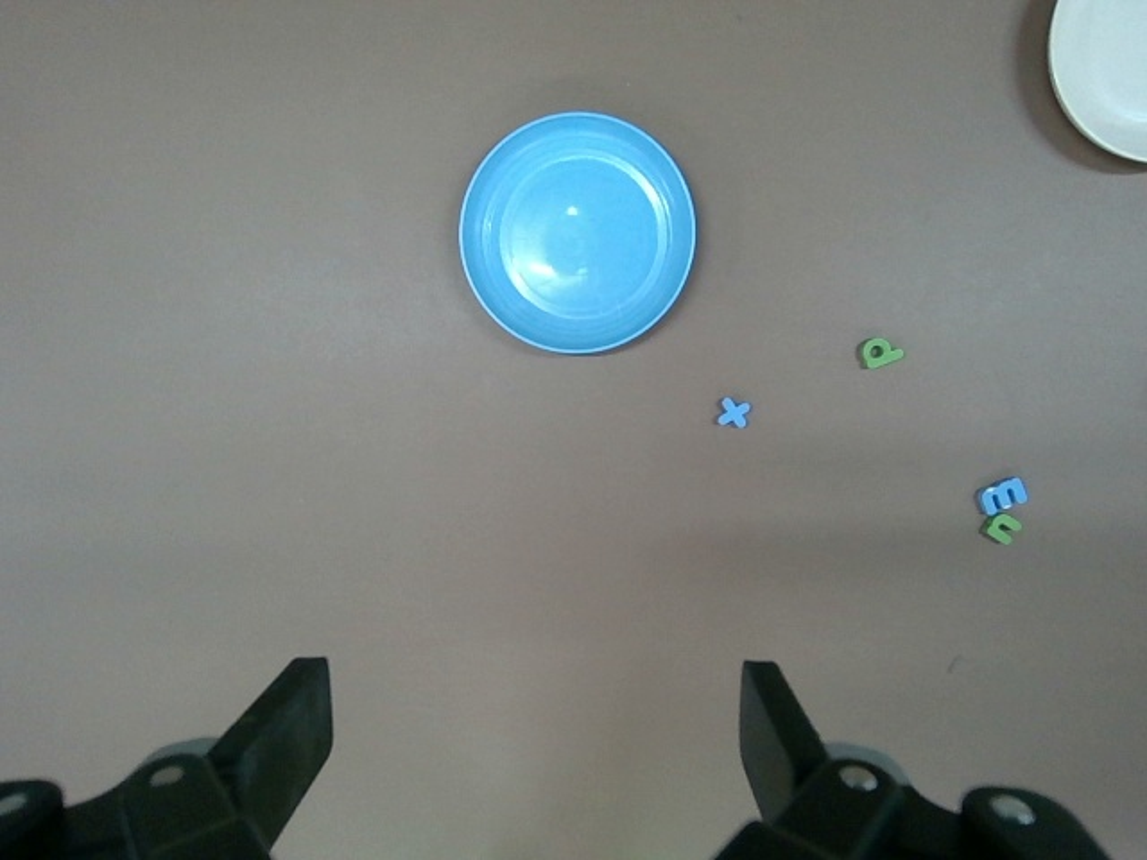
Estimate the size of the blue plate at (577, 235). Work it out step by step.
Actual size ≈ 20.0 cm
Edges: (577, 111), (577, 353)
Apparent size = 353 − 111 = 242 px
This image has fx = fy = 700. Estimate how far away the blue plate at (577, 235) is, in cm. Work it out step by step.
Depth = focal length × actual size ÷ apparent size = 700 × 20.0 ÷ 242 = 57.9 cm
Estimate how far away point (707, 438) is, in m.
0.619
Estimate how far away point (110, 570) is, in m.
0.658
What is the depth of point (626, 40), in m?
0.587
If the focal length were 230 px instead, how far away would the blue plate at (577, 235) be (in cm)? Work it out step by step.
Depth = focal length × actual size ÷ apparent size = 230 × 20.0 ÷ 242 = 19.0 cm
